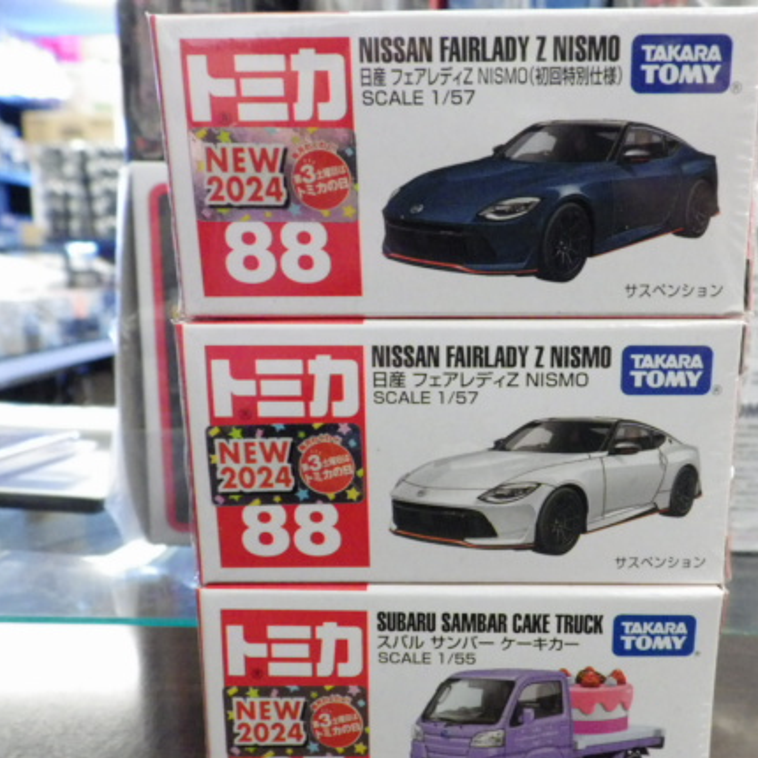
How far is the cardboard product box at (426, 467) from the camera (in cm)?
13.8
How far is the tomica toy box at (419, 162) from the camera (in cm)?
12.9
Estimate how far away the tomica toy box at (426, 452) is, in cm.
13.8
